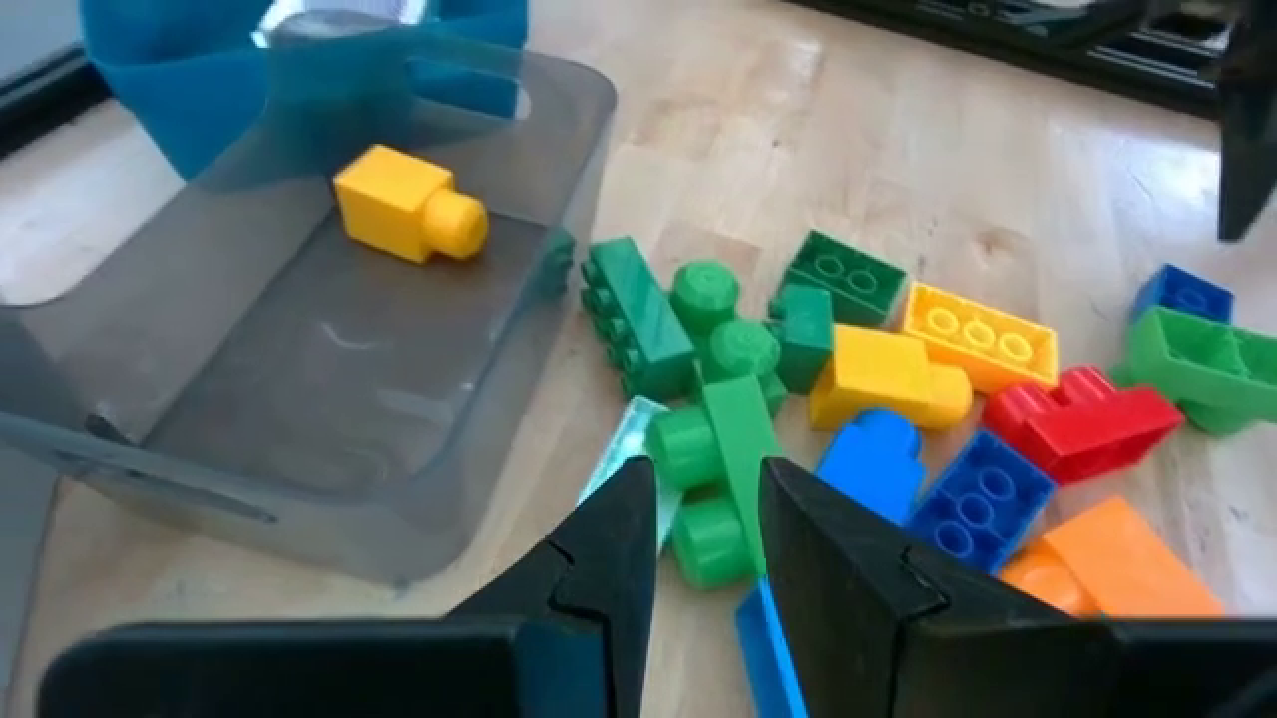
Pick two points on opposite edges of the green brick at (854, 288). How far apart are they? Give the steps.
Actual size ≈ 4.8 cm
Endpoints: (793, 260), (893, 306)
Size in pixels = √((893 − 793)² + (306 − 260)²) = 110 px
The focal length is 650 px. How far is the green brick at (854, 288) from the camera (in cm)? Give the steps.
Depth = focal length × actual size ÷ size in pixels = 650 × 4.8 ÷ 110 = 28.4 cm
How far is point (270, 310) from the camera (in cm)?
26.5
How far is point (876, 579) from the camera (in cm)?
6.5
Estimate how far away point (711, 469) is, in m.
0.206
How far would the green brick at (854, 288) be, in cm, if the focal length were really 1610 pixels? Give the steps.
Depth = focal length × actual size ÷ size in pixels = 1610 × 4.8 ÷ 110 = 70.3 cm
